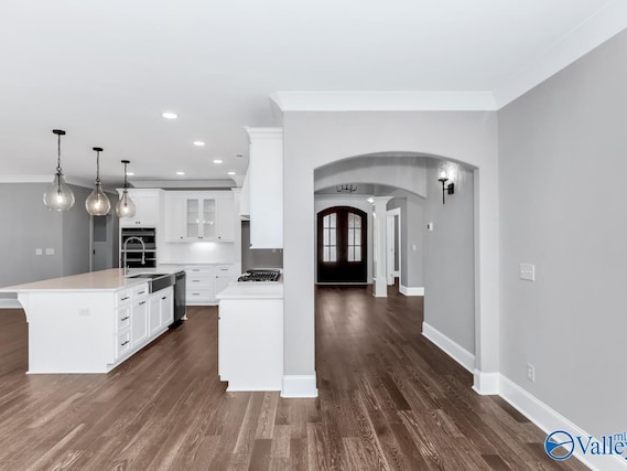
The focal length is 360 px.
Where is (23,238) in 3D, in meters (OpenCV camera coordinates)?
(-5.67, 0.06, 6.89)

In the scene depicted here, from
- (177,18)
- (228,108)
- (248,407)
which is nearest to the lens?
(177,18)

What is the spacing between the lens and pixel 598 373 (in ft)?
6.98

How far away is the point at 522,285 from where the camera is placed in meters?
2.84

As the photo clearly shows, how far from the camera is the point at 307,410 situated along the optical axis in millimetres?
2834

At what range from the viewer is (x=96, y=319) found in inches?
145

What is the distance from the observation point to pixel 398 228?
10.6 metres

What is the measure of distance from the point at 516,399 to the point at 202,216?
613 centimetres

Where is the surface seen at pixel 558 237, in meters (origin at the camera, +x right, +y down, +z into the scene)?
(1.66, 0.01, 2.46)

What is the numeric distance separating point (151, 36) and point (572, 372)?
11.1ft

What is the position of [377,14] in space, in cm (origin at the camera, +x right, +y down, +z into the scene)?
(36, -123, 201)

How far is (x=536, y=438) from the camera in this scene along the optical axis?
8.04 ft

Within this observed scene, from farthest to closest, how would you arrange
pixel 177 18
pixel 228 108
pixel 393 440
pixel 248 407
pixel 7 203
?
1. pixel 7 203
2. pixel 228 108
3. pixel 248 407
4. pixel 393 440
5. pixel 177 18

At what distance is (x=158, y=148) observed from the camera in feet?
16.1

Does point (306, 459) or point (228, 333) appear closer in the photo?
point (306, 459)

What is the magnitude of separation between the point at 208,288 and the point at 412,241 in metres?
4.81

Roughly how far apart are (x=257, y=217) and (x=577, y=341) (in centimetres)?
253

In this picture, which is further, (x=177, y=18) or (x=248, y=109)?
(x=248, y=109)

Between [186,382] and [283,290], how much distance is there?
53.5 inches

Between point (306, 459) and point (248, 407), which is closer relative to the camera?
point (306, 459)

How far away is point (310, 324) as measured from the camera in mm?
3117

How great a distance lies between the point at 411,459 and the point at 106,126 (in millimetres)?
4242

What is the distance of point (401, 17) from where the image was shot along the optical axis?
2.04 meters
